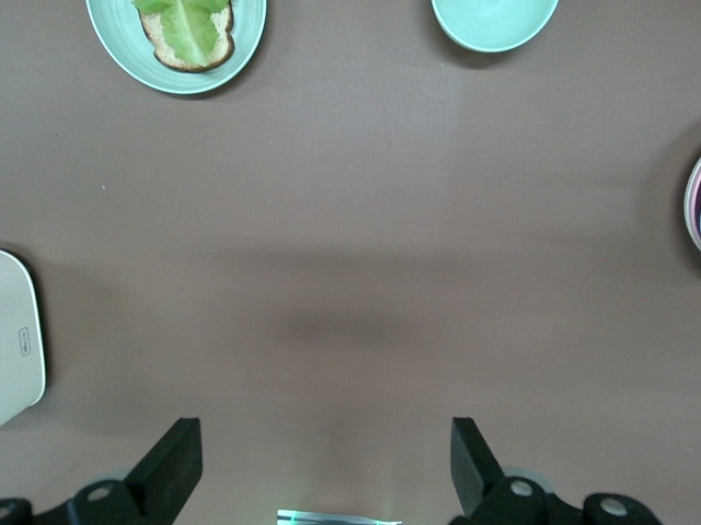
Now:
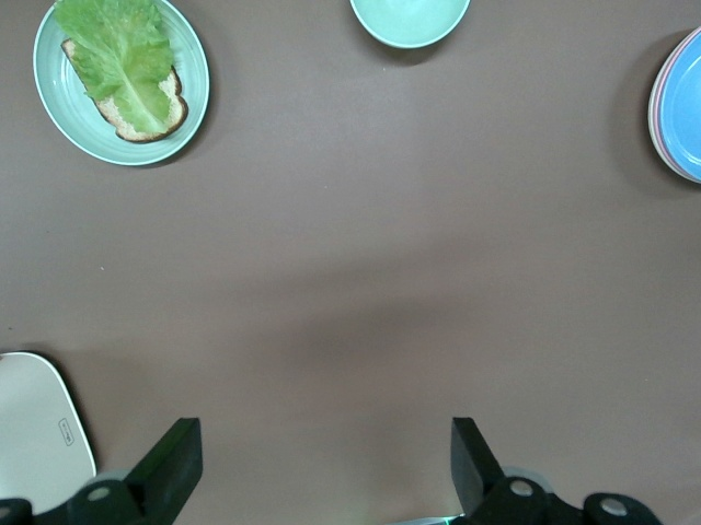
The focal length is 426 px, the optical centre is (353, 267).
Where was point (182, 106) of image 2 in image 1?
[229, 44]
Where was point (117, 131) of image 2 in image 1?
[155, 52]
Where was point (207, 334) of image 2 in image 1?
[193, 281]
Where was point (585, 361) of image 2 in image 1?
[555, 406]
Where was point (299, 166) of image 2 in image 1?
[330, 139]
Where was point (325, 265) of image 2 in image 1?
[329, 245]
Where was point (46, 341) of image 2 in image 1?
[28, 246]
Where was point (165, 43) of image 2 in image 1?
out of view
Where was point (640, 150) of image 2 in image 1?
[668, 216]
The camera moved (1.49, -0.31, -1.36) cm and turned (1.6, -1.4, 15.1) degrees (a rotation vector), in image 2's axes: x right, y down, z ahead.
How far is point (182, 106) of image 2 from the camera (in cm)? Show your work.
In image 1: (229, 44)
Lens distortion: small
With the camera's turn undone = (229, 44) rotated by (-1.6, 1.4, -15.1) degrees = (191, 98)
Parallax in x = 191 − 182 = 9 px, too small to triangulate
Estimated depth ≈ 50.2 cm
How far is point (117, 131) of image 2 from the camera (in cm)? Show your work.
In image 1: (155, 52)
Lens distortion: small
With the camera's turn undone = (155, 52) rotated by (-1.6, 1.4, -15.1) degrees = (123, 125)
Parallax in x = 123 − 117 = 6 px, too small to triangulate
Estimated depth ≈ 50.8 cm
